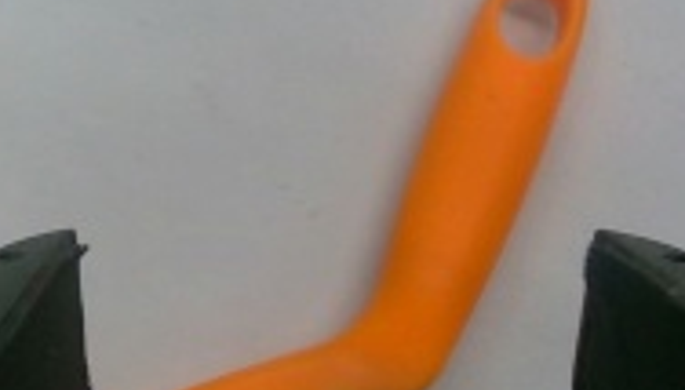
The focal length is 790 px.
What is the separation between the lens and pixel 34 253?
0.089 m

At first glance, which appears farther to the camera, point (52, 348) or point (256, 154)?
point (256, 154)

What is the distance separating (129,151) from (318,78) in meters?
0.047

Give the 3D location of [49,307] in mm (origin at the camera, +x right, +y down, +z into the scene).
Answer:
(-32, 12, 84)

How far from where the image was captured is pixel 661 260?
3.61 inches

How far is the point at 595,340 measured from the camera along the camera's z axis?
9.8 centimetres

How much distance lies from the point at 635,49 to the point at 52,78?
0.138 metres

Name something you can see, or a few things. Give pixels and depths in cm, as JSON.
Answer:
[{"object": "orange-handled brush", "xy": [439, 278], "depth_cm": 15.9}, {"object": "white bench", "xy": [220, 23], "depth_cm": 19.2}]

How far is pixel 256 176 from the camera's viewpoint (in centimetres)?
17.9

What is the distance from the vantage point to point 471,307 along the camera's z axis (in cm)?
16.2

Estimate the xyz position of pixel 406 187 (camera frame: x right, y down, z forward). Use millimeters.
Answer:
(13, -1, 171)

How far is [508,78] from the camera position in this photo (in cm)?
17.3

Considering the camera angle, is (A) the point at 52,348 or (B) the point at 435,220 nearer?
(A) the point at 52,348

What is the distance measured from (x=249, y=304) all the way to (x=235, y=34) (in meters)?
0.066

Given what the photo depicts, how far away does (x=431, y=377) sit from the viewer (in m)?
0.156

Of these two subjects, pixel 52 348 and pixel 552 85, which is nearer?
pixel 52 348

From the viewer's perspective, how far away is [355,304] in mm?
171

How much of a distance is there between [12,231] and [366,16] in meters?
0.097
